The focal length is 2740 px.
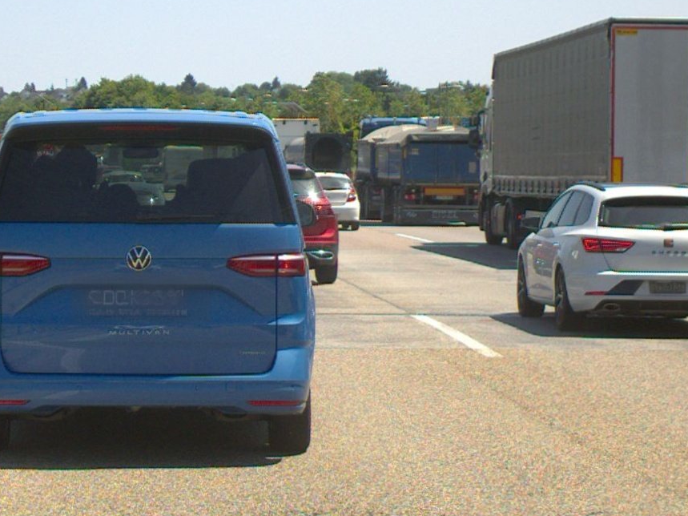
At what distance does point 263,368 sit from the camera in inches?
551

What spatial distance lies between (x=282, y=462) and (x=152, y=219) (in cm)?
159

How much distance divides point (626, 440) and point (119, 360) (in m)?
3.52

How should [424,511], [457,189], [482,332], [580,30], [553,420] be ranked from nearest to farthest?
[424,511] → [553,420] → [482,332] → [580,30] → [457,189]

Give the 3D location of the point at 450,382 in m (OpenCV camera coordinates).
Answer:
(0.77, 0.90, 20.07)

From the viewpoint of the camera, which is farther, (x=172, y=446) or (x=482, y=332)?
(x=482, y=332)

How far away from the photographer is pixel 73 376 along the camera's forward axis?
13942 mm

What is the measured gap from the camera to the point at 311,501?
12859 millimetres

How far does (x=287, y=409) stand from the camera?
1396 centimetres

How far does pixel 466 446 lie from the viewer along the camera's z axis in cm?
1555

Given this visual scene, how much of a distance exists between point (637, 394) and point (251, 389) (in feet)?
19.5

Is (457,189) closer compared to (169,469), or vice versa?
(169,469)

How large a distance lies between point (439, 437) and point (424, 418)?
1.39 metres

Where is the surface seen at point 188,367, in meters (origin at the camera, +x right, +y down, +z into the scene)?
(-0.79, 0.55, 13.96)

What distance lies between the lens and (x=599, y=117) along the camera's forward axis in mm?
47106

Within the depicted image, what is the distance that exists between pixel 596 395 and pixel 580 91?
30473 mm

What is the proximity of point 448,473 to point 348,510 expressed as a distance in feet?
5.52

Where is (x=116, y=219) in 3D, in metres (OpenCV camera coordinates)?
(-1.17, -0.20, 14.03)

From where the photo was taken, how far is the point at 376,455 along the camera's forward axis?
1498cm

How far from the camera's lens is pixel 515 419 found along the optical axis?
17161mm

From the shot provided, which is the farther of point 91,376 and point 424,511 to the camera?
point 91,376

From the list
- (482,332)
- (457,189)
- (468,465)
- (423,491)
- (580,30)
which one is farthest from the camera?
(457,189)

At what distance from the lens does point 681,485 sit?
13.7 metres
